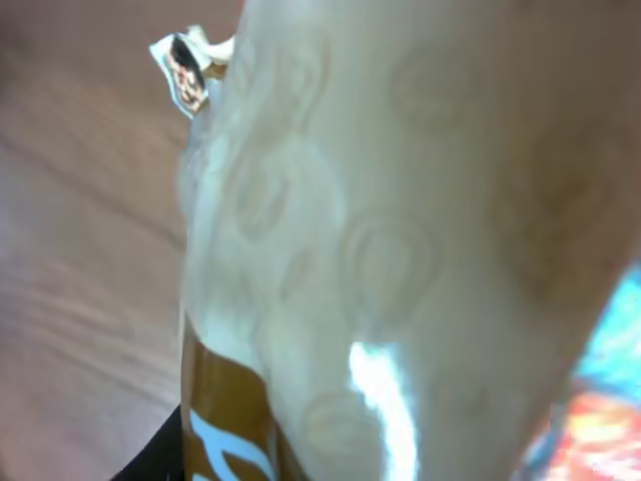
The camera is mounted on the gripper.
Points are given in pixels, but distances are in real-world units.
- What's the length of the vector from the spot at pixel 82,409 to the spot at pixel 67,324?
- 0.075 metres
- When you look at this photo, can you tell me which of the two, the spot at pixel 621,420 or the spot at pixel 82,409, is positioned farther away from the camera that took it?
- The spot at pixel 82,409
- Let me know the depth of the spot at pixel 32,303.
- 0.366 metres
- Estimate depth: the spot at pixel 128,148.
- 0.336 metres
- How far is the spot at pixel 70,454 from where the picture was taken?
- 0.364 metres
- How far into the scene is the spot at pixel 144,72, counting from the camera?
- 0.330 metres
